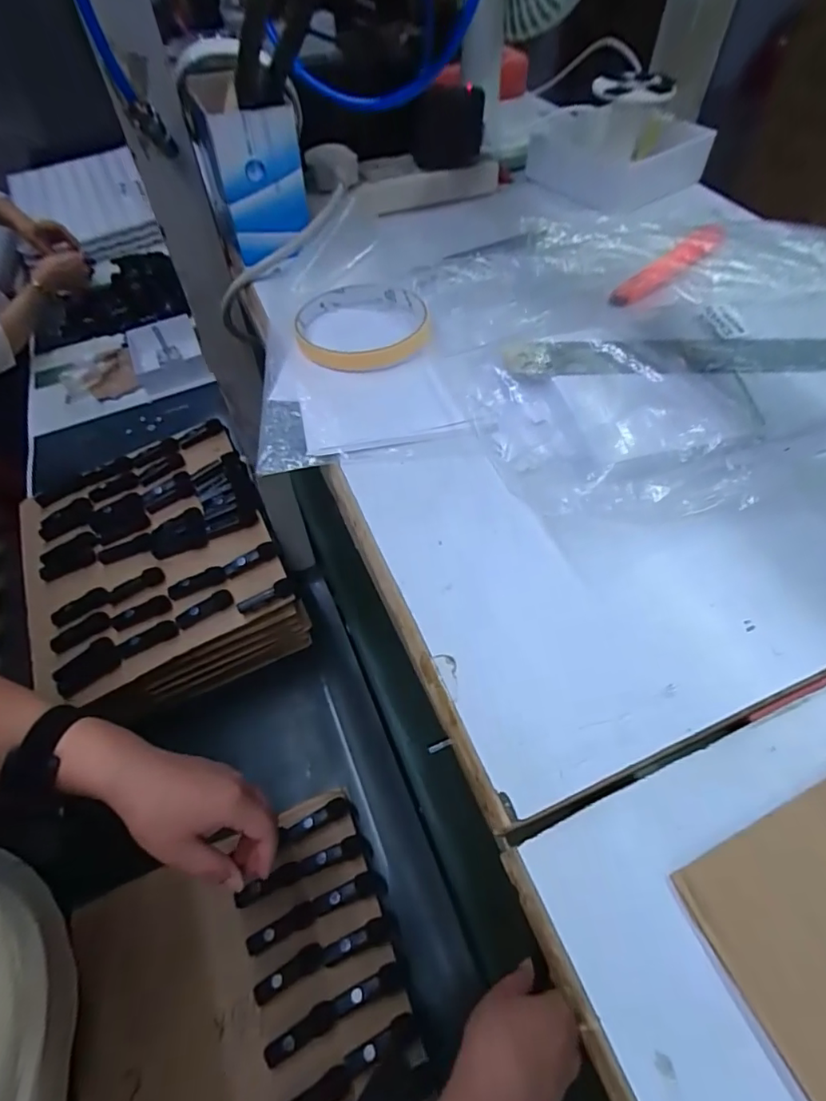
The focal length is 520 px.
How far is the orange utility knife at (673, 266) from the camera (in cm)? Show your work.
Edges: (613, 306), (721, 228)
Actual size across the view ≈ 9.0 cm
Size in pixels = √((721 − 613)² + (306 − 228)²) = 133 px
Distance = focal length × actual size ÷ size in pixels = 520 × 9.0 ÷ 133 = 35.2 cm
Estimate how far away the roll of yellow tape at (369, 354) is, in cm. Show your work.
Edges: (295, 333), (429, 324)
Actual size across the view ≈ 8.3 cm
Size in pixels = √((429 − 295)² + (333 − 324)²) = 134 px
Distance = focal length × actual size ÷ size in pixels = 520 × 8.3 ÷ 134 = 32.2 cm
